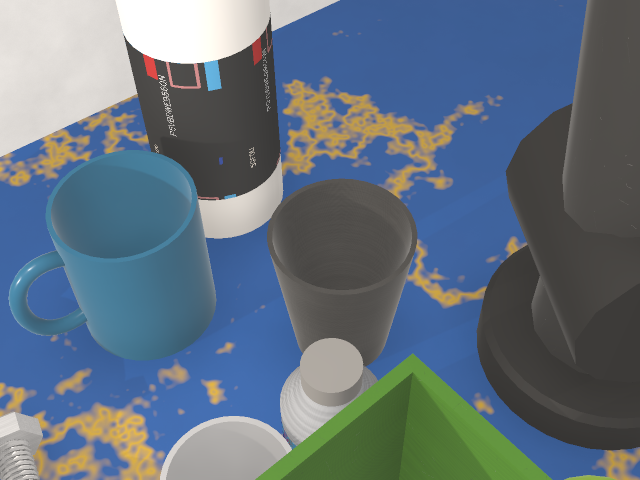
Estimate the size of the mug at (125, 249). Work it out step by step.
True span: about 12.6 cm
Edges: (100, 344), (152, 152)
Apparent span = sqrt((152 - 100)^2 + (344 - 152)^2) = 199 px
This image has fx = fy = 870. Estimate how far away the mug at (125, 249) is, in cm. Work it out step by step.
Distance from the camera = focal length * true span / apparent span = 870 * 12.6 / 199 = 55.1 cm
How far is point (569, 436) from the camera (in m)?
0.493
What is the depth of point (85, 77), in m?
0.804
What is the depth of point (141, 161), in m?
0.523
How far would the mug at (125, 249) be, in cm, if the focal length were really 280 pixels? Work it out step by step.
Distance from the camera = focal length * true span / apparent span = 280 * 12.6 / 199 = 17.7 cm
